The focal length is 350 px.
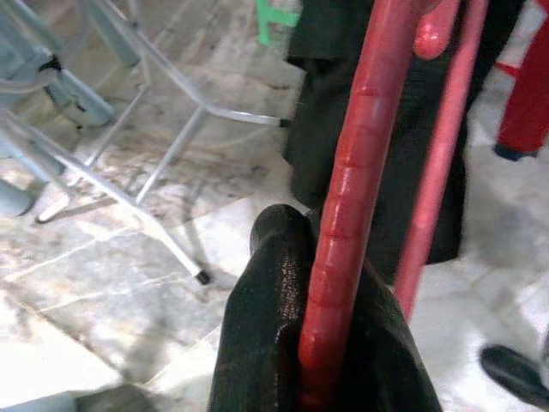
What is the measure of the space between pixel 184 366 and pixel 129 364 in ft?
0.46

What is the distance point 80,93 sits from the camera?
1.06 metres

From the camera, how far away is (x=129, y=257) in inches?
37.27

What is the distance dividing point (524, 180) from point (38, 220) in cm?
139.0

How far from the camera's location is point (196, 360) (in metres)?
0.79

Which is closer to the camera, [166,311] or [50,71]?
[50,71]

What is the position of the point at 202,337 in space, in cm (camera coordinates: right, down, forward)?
(-17.1, 30.8, 81.0)

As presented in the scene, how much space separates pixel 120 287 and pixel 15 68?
0.66 meters

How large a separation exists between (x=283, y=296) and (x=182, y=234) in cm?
92.1

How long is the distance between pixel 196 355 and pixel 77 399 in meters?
0.30

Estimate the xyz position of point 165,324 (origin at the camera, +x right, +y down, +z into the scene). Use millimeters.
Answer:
(-267, 286, 842)

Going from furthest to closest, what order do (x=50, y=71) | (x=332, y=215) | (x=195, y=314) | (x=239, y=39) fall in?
(x=239, y=39), (x=195, y=314), (x=50, y=71), (x=332, y=215)

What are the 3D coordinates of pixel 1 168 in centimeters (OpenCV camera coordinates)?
(-95.9, -13.3, 120.5)

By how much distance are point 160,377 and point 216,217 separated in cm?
40.5

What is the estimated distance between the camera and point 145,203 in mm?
1010

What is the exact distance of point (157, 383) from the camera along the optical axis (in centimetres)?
78.6

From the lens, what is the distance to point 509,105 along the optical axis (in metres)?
0.55

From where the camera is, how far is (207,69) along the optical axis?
124.2 cm

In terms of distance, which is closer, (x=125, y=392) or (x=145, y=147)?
(x=125, y=392)

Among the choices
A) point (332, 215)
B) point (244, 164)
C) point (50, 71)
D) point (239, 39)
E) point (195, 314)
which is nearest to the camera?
point (332, 215)

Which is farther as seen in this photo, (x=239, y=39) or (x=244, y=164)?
(x=239, y=39)

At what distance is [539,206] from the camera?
32.94 inches

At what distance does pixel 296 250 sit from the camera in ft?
0.22
